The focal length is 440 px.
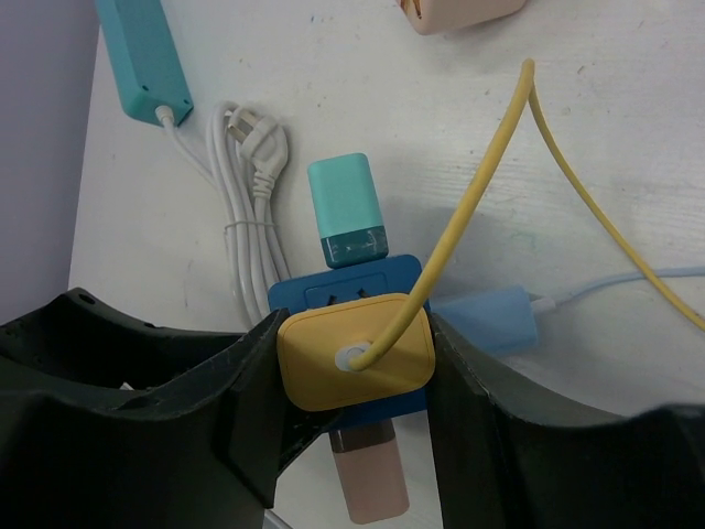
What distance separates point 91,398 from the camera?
0.130 m

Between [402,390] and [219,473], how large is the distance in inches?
2.49

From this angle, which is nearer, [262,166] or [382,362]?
[382,362]

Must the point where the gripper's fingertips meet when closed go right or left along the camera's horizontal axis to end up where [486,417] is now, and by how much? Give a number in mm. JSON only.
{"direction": "right", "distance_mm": 22}

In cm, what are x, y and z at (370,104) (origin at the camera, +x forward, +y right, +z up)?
(26.7, 0.6, 10.3)

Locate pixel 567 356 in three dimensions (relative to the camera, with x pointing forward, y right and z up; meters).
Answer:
(0.198, 0.095, -0.039)

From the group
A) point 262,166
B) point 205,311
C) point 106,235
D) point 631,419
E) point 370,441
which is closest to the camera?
point 631,419

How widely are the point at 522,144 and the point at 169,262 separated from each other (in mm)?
324

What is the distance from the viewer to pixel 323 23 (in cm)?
29.2

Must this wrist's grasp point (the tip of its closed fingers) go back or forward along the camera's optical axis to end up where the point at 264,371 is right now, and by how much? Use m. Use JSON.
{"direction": "back", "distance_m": 0.044}

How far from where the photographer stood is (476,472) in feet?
0.251

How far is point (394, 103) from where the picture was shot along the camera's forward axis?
0.257m

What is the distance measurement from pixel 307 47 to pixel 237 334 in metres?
0.207

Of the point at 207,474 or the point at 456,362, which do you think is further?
the point at 456,362

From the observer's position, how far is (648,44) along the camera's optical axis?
0.595 ft

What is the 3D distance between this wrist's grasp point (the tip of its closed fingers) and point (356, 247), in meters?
0.035

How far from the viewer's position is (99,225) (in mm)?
492

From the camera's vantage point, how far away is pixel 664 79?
178 millimetres

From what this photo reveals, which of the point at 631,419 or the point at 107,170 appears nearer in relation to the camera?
the point at 631,419

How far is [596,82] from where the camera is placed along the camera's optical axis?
0.632 feet

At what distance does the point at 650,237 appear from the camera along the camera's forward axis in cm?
18.0

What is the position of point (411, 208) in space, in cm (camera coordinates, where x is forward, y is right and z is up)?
(24.9, 2.9, 3.6)

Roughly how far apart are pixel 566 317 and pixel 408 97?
150mm

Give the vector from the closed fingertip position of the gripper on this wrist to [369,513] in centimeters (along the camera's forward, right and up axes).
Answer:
(1.4, 0.5, -7.4)

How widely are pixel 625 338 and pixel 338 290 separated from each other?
0.126 meters

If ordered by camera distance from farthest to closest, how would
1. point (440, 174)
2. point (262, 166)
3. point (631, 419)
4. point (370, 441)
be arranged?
1. point (262, 166)
2. point (440, 174)
3. point (370, 441)
4. point (631, 419)

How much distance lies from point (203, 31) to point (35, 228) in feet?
1.128
